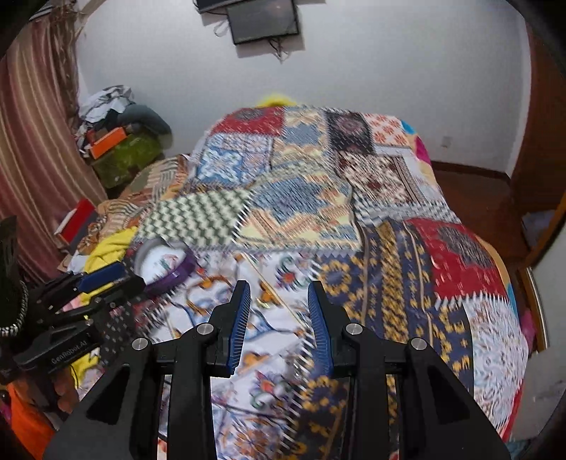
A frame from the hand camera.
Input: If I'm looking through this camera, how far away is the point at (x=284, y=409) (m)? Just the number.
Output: 0.166
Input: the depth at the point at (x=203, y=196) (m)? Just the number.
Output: 0.399
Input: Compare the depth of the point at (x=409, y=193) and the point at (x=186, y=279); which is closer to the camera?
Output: point at (x=186, y=279)
